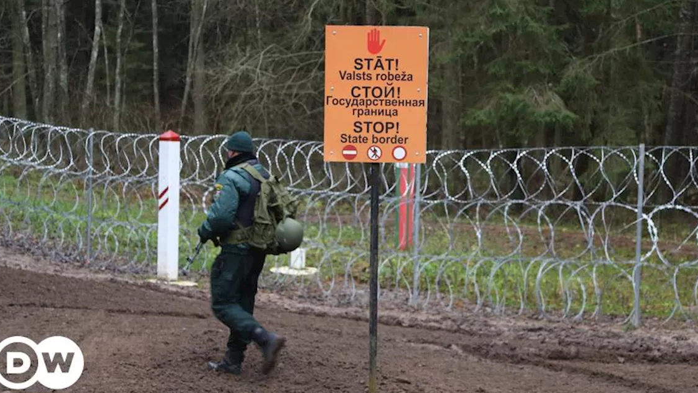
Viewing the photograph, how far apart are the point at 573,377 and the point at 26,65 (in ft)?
97.5

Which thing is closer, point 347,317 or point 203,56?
point 347,317

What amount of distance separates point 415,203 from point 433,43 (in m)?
12.9

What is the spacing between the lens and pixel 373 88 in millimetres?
5702

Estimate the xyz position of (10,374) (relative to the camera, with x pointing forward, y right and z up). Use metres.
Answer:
(6.82, -2.41, -1.26)

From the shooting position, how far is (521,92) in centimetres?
2157

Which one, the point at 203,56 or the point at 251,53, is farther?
the point at 203,56

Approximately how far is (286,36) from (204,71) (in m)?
3.24

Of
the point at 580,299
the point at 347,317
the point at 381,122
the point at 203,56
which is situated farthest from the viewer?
the point at 203,56

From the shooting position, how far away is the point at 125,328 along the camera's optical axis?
8.34 m

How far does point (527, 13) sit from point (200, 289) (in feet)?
39.9

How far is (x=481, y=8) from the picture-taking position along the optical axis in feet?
71.7

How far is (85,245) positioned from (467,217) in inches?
240

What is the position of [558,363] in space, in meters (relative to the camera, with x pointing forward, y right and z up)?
(8.45, 1.87, -1.49)

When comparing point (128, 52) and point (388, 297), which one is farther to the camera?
point (128, 52)

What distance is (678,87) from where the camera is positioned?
23229mm

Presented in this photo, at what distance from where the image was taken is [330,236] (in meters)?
16.3

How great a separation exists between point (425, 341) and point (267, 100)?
632 inches

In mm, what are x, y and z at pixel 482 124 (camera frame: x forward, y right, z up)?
(22020, 3093, 1654)

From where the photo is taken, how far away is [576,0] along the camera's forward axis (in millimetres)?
22777

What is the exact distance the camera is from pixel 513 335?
32.3 feet

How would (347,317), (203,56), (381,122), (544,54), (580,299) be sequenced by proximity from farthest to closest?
(203,56) > (544,54) > (580,299) > (347,317) > (381,122)

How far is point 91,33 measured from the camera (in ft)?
125
